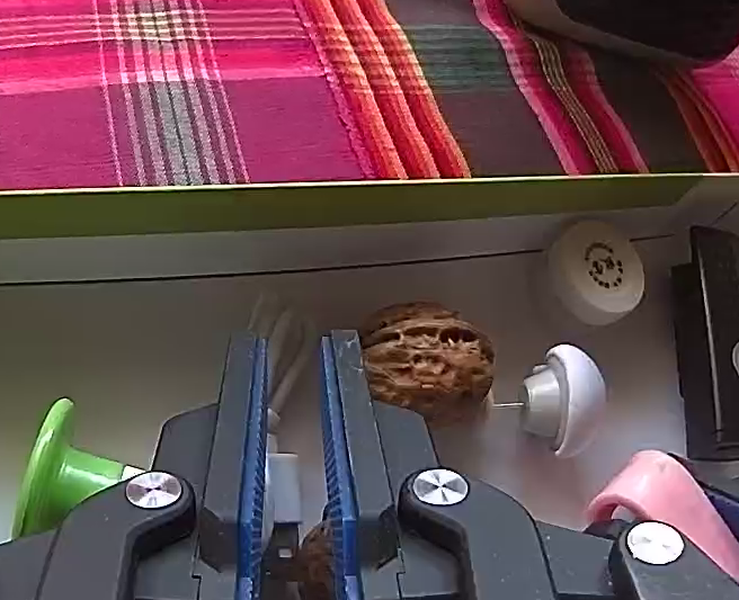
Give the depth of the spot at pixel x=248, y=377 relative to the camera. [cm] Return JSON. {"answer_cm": 10.6}
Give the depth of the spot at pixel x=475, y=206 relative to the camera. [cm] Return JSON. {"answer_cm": 15.3}
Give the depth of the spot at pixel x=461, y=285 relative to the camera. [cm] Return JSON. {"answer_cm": 17.4}
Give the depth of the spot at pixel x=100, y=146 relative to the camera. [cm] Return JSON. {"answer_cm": 15.7}
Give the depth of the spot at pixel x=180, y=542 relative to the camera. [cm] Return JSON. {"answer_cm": 7.8}
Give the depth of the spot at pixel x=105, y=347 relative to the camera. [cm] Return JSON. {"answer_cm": 13.8}
